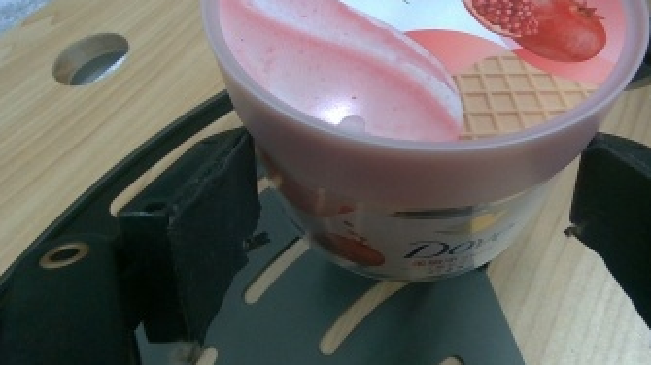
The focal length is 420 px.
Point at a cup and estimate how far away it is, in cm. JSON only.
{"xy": [426, 32], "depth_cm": 7.7}
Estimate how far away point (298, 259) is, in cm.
19.1
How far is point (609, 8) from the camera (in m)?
0.081
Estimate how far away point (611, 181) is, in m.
0.075
